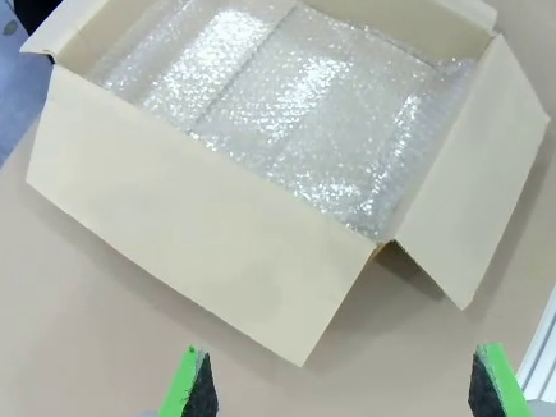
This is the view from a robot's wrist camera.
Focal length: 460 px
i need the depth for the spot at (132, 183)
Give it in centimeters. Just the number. 39.4
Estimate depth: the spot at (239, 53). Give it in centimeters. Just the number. 49.7
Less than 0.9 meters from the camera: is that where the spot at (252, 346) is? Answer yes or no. Yes.
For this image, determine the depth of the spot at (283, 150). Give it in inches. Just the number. 18.2
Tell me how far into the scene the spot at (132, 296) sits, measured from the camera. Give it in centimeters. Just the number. 42.8
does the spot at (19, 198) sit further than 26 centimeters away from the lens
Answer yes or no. Yes.
